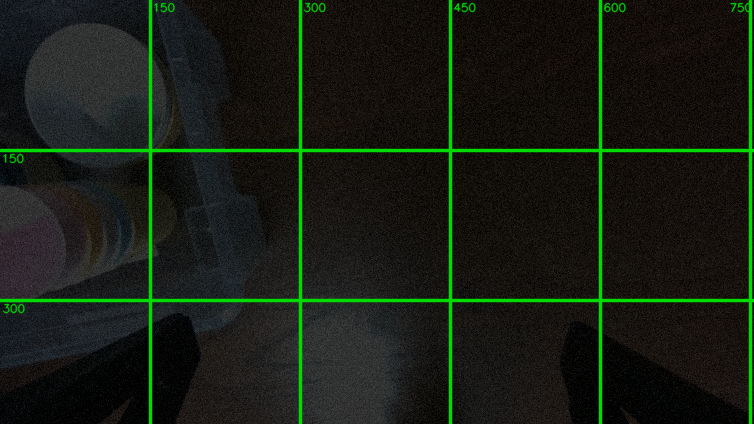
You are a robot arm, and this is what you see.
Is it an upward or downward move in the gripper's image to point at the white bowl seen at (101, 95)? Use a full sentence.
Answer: In this camera frame, the fingers aim at the white bowl seen at (101, 95) once they move up.
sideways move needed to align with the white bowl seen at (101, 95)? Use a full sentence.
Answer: For the fingers to line up with the white bowl seen at (101, 95), the hand should shift 10 inches to the left.
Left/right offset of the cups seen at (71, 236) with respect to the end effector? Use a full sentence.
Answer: To be in line with the cups seen at (71, 236), the fingertips should slide 8 inches to the left.
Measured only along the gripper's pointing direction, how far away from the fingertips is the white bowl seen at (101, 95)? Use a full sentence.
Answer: To be level with the white bowl seen at (101, 95), the gripper must still advance 11 inches.
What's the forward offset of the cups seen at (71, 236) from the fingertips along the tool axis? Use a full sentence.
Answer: Only counting the approach direction, the cups seen at (71, 236) are forward of the fingertip plane by 6 inches.
